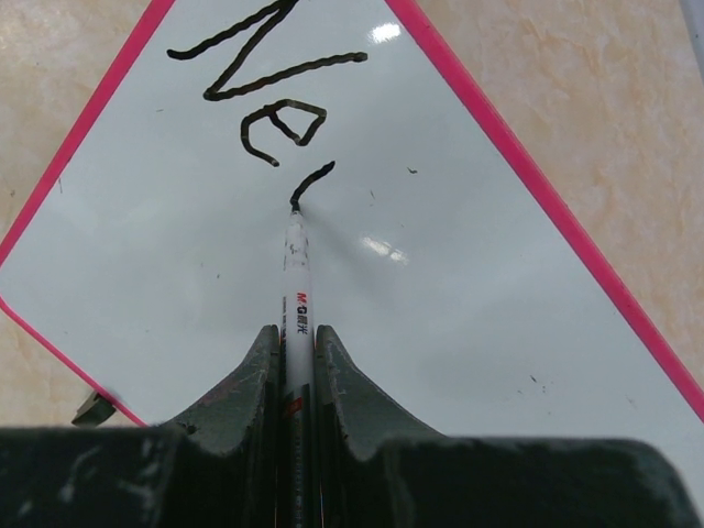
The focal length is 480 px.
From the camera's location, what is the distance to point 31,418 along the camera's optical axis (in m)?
0.30

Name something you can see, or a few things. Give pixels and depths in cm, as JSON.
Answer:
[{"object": "white marker", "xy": [296, 275], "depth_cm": 15.2}, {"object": "short fresh stroke", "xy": [310, 182], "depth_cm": 17.4}]

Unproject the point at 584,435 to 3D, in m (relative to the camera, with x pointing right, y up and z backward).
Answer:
(0.101, -0.075, -0.214)

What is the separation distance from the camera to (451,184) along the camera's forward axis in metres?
0.16

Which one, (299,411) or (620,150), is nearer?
(299,411)

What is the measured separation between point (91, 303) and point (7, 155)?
129 millimetres

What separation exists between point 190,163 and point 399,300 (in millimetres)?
99

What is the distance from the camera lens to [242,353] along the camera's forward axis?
23.6cm

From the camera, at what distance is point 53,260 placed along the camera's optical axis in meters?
0.23

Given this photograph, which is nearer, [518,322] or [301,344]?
[301,344]

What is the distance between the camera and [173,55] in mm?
159

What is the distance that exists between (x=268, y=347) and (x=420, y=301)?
0.10 metres

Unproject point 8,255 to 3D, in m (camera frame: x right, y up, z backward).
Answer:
(-0.182, 0.004, -0.237)

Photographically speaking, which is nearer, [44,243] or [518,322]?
[518,322]

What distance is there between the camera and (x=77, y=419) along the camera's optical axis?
0.921ft

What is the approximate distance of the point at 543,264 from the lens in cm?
17.1

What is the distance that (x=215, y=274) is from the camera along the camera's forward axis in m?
0.21

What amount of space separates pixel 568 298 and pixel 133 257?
18.6 cm
